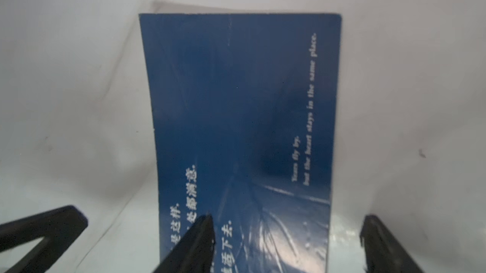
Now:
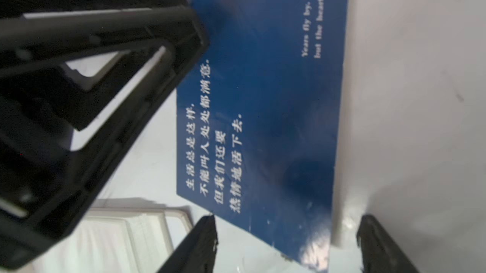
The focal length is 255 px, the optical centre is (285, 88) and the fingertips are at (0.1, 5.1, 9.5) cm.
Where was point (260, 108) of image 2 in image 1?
[251, 218]
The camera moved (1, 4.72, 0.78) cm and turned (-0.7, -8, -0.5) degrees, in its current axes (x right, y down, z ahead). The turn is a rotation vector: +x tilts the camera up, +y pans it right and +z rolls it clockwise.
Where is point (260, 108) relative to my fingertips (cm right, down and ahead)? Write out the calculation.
Match in image 1: (251, 218)
Lens distortion: small
Without the rotation = (251, 218) rotated by (0.7, 8, 0.5) degrees = (286, 213)
Disparity in y = 213 - 108 = 105 px
Pixels from centre = 213 - 88 = 125 px
Depth = (focal length * move down - pixels from centre * move ahead) / disparity = (255 * 4.72 - 125 * 0.78) / 105 = (1203.6 - 97.5) / 105 = 1106.1 / 105 = 10.5 cm
Right of the camera = (x - centre x) * depth / focal length = (260 - 285) * 10.5 / 255 = -1.0 cm
Down from the camera = (y - centre y) * depth / focal length = (108 - 88) * 10.5 / 255 = 0.8 cm
From the fingertips = (right, down, depth) - fingertips = (-1.0, 0.8, 10.5) - (0.1, 5.1, 9.5) = (-1.1, -4.3, 1.0) cm
Between the fingers? no
